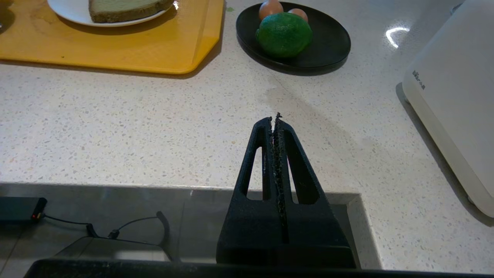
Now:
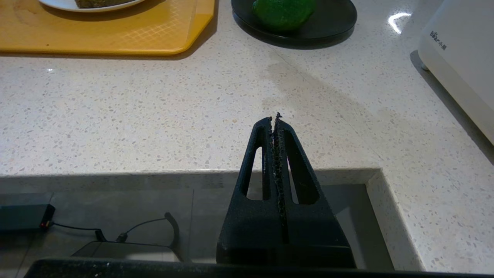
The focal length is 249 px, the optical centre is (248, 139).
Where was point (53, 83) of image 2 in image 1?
[68, 95]
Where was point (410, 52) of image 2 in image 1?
[396, 84]
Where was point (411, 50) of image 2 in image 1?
[397, 82]
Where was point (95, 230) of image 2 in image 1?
[86, 224]
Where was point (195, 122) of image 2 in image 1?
[198, 142]
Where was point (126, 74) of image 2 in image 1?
[136, 91]
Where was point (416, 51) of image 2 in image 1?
[401, 84]
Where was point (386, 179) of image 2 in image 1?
[363, 204]
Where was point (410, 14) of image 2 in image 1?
[399, 46]
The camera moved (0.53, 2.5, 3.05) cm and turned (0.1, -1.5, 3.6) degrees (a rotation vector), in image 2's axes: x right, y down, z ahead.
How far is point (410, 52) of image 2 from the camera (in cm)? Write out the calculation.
Match in image 1: (396, 84)
Lens distortion: small
Without the rotation = (396, 84) rotated by (-0.1, 1.5, -3.6) degrees = (401, 74)
Disparity in y = 74 - 52 = 22 px
Pixels from centre = 74 - 139 = -65 px
Depth = (focal length * move down - pixels from centre * move ahead) / disparity = (249 * 2.5 - (-65) * 3.05) / 22 = (622.5 - (-198.25)) / 22 = 820.75 / 22 = 37.3 cm
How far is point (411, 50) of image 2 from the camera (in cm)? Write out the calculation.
Match in image 1: (397, 82)
Lens distortion: small
Without the rotation = (397, 82) rotated by (-0.1, 1.5, -3.6) degrees = (402, 72)
Disparity in y = 72 - 50 = 22 px
Pixels from centre = 72 - 139 = -67 px
Depth = (focal length * move down - pixels from centre * move ahead) / disparity = (249 * 2.5 - (-67) * 3.05) / 22 = (622.5 - (-204.35)) / 22 = 826.85 / 22 = 37.6 cm
